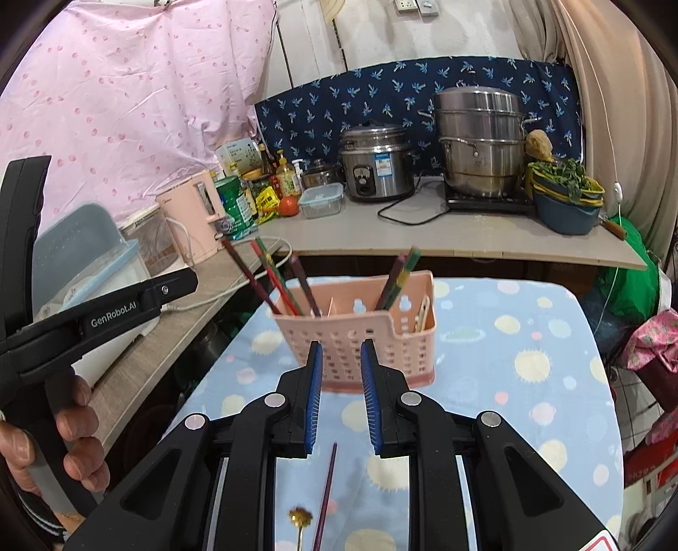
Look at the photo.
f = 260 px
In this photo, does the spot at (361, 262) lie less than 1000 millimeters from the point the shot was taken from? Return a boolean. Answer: True
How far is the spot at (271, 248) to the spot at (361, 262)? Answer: Roughly 241 millimeters in a straight line.
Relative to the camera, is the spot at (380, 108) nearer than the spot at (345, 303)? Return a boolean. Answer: False
